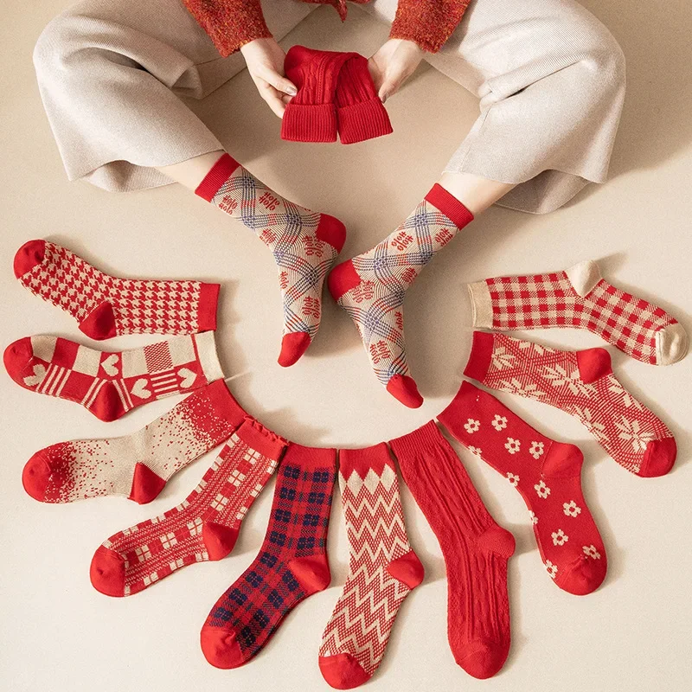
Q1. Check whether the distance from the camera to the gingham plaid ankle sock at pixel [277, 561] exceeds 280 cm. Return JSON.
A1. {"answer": false}

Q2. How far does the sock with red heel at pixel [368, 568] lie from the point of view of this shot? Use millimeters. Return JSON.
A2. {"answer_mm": 1332}

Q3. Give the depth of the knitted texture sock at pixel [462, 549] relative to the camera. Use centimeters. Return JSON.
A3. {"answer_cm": 133}

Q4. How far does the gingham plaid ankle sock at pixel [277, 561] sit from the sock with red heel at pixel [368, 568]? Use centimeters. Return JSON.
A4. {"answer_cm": 11}

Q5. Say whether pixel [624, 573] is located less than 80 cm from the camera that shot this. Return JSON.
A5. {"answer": false}

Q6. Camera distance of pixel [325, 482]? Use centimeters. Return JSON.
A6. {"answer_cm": 136}

